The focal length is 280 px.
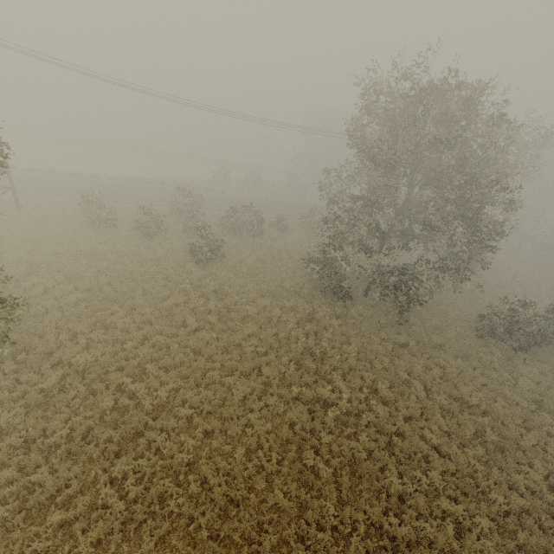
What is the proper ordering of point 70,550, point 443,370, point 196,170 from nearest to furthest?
point 70,550 < point 443,370 < point 196,170

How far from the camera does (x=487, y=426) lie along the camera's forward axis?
42.8 ft

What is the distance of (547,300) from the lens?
2789cm

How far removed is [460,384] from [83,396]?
59.0ft

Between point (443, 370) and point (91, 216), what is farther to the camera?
point (91, 216)

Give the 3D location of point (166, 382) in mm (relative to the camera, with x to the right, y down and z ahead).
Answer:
(-4856, 4627, 12188)

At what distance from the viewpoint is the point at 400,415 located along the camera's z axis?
41.8 feet

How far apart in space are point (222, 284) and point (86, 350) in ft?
30.4

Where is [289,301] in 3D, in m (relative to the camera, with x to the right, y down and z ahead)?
(0.87, 1.71, 19.19)

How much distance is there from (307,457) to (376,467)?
270cm

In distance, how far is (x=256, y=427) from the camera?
10820mm

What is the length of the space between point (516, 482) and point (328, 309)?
11385 mm

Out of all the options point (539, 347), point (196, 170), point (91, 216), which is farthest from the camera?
point (196, 170)

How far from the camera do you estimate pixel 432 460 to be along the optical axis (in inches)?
430

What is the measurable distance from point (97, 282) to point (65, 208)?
47.1ft

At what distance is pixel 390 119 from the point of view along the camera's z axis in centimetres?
1570

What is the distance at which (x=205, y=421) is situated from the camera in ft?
35.9

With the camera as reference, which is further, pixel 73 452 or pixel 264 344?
pixel 264 344

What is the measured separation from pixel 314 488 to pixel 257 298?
37.4 feet

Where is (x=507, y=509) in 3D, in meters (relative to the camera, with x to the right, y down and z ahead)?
(8.28, 8.34, 9.95)

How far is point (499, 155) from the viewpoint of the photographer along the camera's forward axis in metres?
16.3

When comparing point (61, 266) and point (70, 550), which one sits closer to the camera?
point (70, 550)

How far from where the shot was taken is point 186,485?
29.7 ft
